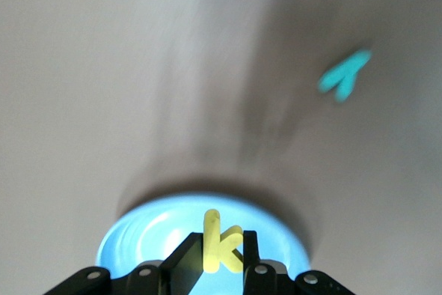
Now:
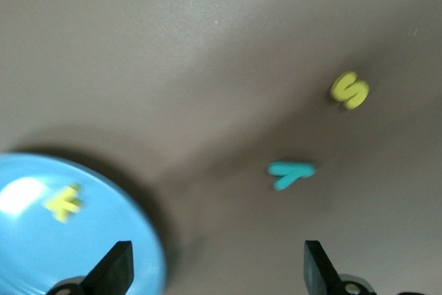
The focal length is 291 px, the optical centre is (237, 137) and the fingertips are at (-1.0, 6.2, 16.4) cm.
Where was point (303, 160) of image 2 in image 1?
[350, 52]
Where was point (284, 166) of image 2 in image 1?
[335, 71]
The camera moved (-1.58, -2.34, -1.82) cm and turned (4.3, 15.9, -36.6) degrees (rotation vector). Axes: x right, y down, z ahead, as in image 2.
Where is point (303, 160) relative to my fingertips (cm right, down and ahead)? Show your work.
Same point in image 1: (350, 52)
Lens distortion: small
Corrected for the turn = (350, 52) rotated by (-4.3, -15.9, 36.6) degrees = (287, 132)
Disparity in y = 132 - 160 = -28 px
Pixels from centre = 132 - 137 = -5 px
Depth = (focal length * move down - pixels from centre * move ahead) / disparity = (291 * (-2.34) - (-5) * (-1.82)) / (-28) = (-680.94 - 9.1) / (-28) = -690.04 / (-28) = 24.6 cm
Right of the camera = (x - centre x) * depth / focal length = (303 - 237) * 24.6 / 291 = 5.6 cm
Down from the camera = (y - centre y) * depth / focal length = (160 - 137) * 24.6 / 291 = 1.9 cm
From the fingertips = (right, down, depth) - fingertips = (5.6, 1.9, 24.6) - (-1.0, 6.2, 16.4) = (6.6, -4.3, 8.2) cm
If I closed now, would that point be between the fingertips? no
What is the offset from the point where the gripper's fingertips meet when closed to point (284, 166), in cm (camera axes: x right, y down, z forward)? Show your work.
Same point in image 1: (335, 71)
Lens distortion: small
Corrected for the turn = (335, 71) rotated by (-4.3, -15.9, 36.6) degrees = (267, 138)
Disparity in y = 138 - 166 = -28 px
Pixels from centre = 138 - 137 = 1 px
Depth = (focal length * move down - pixels from centre * move ahead) / disparity = (291 * (-2.34) - 1 * (-1.82)) / (-28) = (-680.94 - (-1.82)) / (-28) = -679.12 / (-28) = 24.3 cm
Right of the camera = (x - centre x) * depth / focal length = (284 - 237) * 24.3 / 291 = 3.9 cm
Down from the camera = (y - centre y) * depth / focal length = (166 - 137) * 24.3 / 291 = 2.4 cm
From the fingertips = (right, down, depth) - fingertips = (3.9, 2.4, 24.3) - (-1.0, 6.2, 16.4) = (4.9, -3.8, 7.9) cm
If I closed now, would that point be between the fingertips? no
